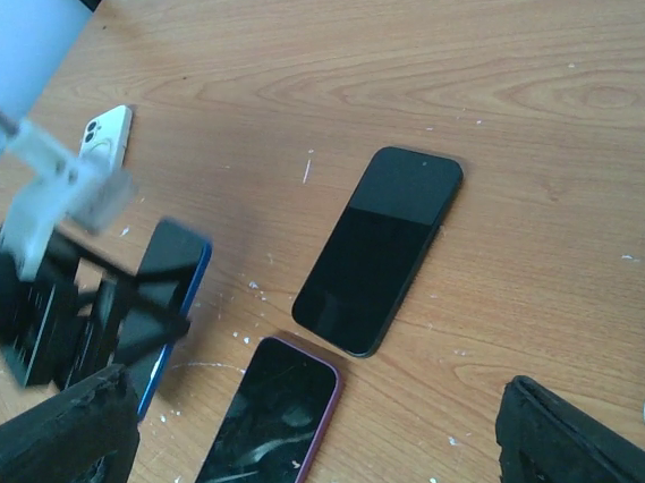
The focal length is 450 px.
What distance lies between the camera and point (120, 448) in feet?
0.273

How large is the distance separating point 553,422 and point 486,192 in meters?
0.239

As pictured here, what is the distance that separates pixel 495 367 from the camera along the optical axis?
248mm

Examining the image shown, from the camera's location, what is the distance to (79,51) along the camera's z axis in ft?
2.401

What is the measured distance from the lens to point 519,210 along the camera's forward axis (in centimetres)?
27.7

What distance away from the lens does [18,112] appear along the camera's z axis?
2.561 feet

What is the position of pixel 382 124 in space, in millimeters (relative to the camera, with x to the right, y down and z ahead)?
(48, -95, 358)

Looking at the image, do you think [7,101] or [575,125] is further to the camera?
[7,101]

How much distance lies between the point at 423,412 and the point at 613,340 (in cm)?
10.6

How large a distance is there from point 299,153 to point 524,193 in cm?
18.8

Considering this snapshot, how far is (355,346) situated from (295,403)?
5.3 centimetres

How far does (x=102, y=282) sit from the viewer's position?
244 millimetres

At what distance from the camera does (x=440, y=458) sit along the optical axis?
24.2cm

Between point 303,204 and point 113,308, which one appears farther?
point 303,204

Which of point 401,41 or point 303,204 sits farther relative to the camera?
point 401,41

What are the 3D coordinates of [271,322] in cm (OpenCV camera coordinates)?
(-3.8, 6.0, 32.9)

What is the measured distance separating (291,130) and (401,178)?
134 millimetres

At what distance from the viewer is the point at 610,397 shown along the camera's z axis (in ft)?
0.718

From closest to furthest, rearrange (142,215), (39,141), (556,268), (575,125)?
(39,141)
(556,268)
(575,125)
(142,215)

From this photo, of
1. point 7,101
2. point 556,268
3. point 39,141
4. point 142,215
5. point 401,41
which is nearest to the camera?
point 39,141

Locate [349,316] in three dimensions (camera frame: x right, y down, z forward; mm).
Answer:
(18, 50, 295)

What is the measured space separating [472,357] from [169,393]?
23.2cm

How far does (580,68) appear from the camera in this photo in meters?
0.297
